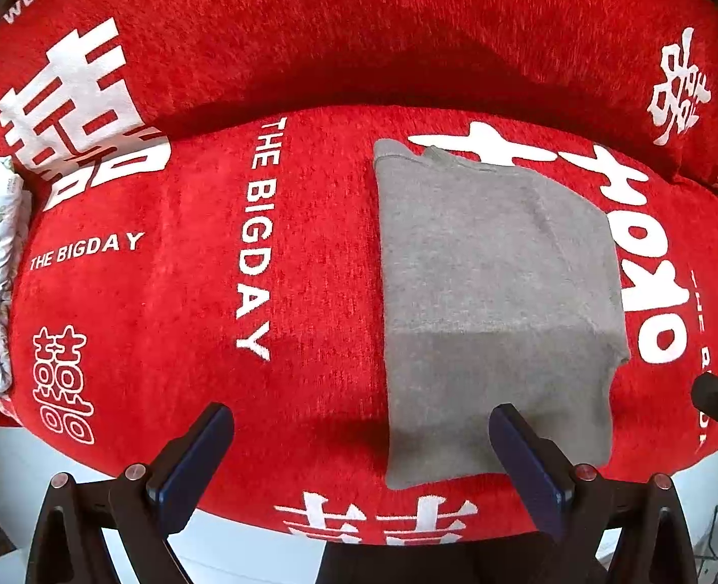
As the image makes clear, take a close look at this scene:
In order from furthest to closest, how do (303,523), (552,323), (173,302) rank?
(173,302)
(303,523)
(552,323)

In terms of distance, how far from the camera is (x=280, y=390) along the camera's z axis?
265 mm

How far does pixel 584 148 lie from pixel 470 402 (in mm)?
393

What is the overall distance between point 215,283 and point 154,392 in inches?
5.86

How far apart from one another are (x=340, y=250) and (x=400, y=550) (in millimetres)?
338

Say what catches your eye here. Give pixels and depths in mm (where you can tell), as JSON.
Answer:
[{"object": "grey knitted garment", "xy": [495, 295], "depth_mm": 221}, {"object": "red sofa seat", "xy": [181, 274], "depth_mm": 316}, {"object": "sofa backrest", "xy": [358, 36]}]

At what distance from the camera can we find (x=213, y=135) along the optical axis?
1.244 ft

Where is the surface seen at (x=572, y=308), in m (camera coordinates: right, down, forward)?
(0.178, 0.011, 0.217)

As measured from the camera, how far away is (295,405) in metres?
0.261

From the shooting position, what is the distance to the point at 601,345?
0.206 m

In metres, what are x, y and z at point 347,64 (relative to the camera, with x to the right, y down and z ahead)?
(-0.014, -0.255, 0.280)

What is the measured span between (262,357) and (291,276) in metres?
0.081

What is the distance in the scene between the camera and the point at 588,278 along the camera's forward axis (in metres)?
0.227

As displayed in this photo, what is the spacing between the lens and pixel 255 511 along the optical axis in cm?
26.2

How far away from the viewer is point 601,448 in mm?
183

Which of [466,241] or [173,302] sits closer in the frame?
[466,241]

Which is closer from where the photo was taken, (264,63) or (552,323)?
(552,323)

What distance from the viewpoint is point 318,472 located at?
25.0 cm
